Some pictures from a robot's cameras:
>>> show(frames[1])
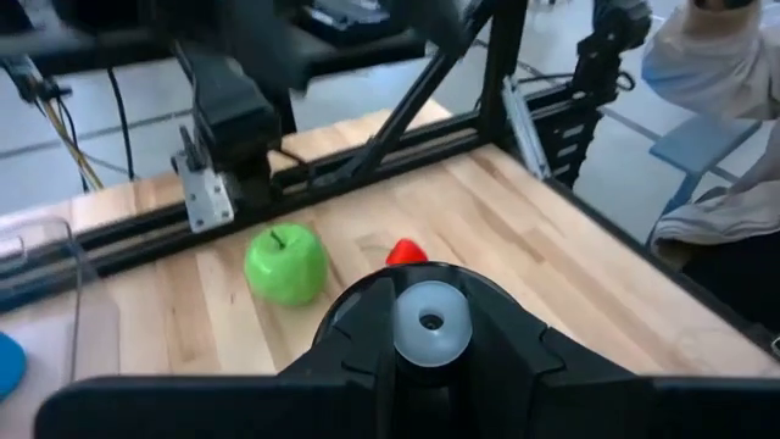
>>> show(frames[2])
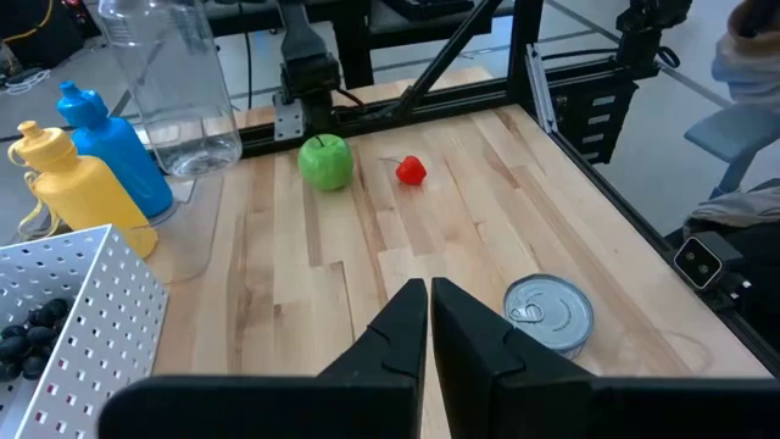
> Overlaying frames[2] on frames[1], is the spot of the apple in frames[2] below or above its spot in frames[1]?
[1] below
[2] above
[2] above
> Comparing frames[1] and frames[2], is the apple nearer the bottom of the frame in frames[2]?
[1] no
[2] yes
[1] no
